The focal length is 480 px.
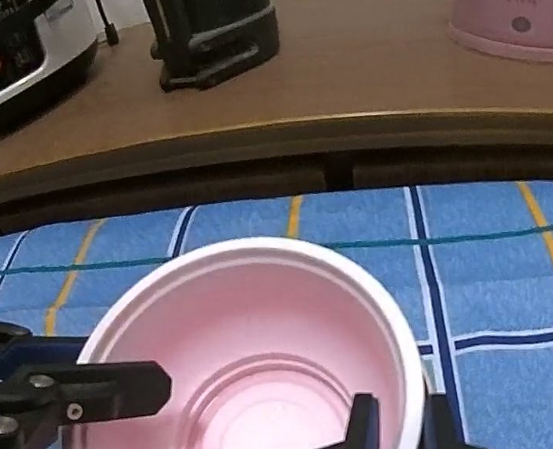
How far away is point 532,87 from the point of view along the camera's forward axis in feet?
1.064

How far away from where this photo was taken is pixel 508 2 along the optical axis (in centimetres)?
34.6

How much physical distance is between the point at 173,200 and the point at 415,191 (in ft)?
0.624

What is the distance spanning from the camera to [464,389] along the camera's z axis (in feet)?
0.664

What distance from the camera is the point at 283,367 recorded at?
7.12 inches

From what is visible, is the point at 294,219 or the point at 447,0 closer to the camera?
the point at 294,219

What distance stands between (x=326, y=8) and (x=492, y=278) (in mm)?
439

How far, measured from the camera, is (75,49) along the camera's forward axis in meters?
0.466

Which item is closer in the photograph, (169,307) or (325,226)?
(169,307)

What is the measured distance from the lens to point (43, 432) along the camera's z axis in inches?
4.29

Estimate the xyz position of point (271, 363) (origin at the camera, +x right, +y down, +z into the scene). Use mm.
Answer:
(-3, 54, 182)

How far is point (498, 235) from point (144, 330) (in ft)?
0.704

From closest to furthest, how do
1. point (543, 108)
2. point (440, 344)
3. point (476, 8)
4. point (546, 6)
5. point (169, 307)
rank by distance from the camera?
point (169, 307) < point (440, 344) < point (543, 108) < point (546, 6) < point (476, 8)

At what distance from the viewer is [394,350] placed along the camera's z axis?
13.1 centimetres

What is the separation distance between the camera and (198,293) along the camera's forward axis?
17.8cm

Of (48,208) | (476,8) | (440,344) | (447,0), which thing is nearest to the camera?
(440,344)

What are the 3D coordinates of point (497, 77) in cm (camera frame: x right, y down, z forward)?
(17.1, -12.4, 34.4)

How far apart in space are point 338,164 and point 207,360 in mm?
211

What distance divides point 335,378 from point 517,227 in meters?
0.176

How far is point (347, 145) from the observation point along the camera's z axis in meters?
0.335

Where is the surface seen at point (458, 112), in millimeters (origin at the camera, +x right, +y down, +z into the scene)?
(123, -81, 309)

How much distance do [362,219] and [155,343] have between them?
17.5 centimetres

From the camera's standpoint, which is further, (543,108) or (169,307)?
(543,108)
